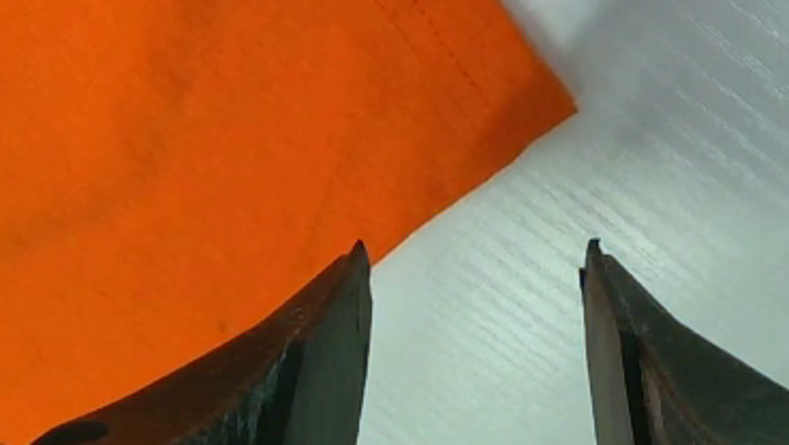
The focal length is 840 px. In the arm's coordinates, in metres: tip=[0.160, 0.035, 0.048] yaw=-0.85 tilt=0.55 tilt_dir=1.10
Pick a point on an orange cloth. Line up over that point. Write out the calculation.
Orange cloth: at (159, 45)
Where the gripper would land: (520, 196)
Gap right in the image ≈ -0.081 m
Gap up in the image ≈ 0.031 m
Image right, in the arm's axes = (cos(yaw), sin(yaw)) = (cos(-0.85), sin(-0.85)) = (0.660, -0.751)
Image up, in the arm's axes = (-sin(yaw), cos(yaw)) = (0.751, 0.660)
Move = gap right × image right + gap up × image up = -0.081 × (0.660, -0.751) + 0.031 × (0.751, 0.660) = (-0.030, 0.081) m
Target = tip + move = (0.160, 0.035) + (-0.030, 0.081) = (0.130, 0.116) m
Length of the move = √((-0.030)² + 0.081²) = 0.086 m
Already lined up (within 0.02 m)? 0.086 ≥ 0.02, so no
